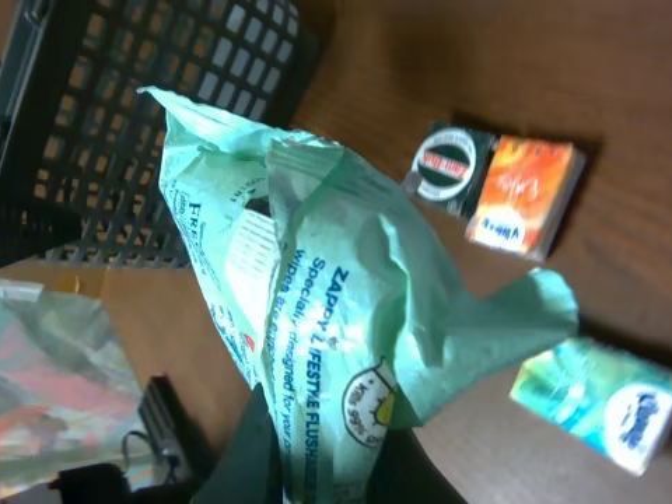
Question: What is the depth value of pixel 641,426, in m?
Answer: I'd say 0.234 meters.

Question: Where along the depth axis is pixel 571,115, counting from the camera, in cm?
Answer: About 31.9 centimeters from the camera.

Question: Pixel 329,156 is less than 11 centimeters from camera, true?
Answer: Yep

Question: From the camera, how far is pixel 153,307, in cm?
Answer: That's 70.8 centimeters.

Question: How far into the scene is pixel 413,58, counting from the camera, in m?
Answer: It's about 0.429 meters away.

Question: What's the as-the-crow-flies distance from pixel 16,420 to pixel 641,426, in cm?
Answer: Just about 109.6 centimeters.

